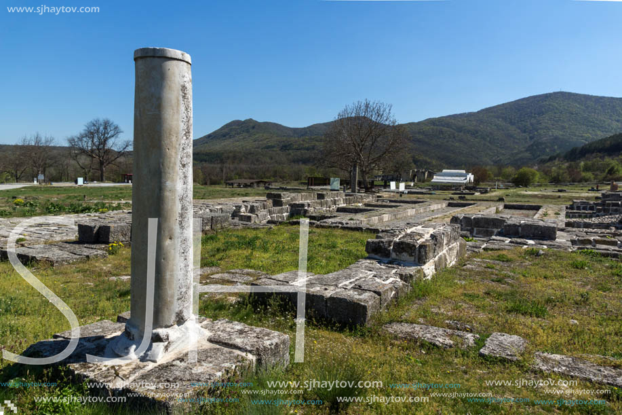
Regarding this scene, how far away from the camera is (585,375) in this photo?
10.5ft

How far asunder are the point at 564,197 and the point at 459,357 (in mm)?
31428

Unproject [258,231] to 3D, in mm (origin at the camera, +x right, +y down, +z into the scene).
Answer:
(-1772, 795, 12383)

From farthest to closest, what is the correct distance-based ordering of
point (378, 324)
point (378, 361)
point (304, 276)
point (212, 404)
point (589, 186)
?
1. point (589, 186)
2. point (304, 276)
3. point (378, 324)
4. point (378, 361)
5. point (212, 404)

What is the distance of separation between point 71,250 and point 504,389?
27.5 ft

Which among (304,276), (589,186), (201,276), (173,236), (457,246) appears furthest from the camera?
(589,186)

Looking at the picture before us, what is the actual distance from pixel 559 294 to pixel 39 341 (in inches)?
255

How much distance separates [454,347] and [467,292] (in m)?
2.13

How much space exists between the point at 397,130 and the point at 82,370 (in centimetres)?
4016

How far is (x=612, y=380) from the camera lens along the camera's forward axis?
310 centimetres

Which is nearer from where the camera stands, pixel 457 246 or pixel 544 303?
pixel 544 303

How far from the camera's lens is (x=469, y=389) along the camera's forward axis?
298 centimetres

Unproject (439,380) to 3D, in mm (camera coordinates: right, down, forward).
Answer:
(1086, 1460, 3133)

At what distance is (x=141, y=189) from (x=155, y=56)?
1.02m

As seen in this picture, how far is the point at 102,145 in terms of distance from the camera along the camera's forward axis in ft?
167

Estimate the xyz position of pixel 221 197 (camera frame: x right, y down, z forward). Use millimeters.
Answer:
(-6334, -720, 26156)

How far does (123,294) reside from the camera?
17.8 feet

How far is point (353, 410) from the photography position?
2713mm

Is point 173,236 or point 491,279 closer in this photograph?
point 173,236

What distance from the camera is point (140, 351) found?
9.37 ft

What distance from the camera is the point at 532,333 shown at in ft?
13.5

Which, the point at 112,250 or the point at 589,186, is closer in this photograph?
the point at 112,250

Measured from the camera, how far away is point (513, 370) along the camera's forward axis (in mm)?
3307
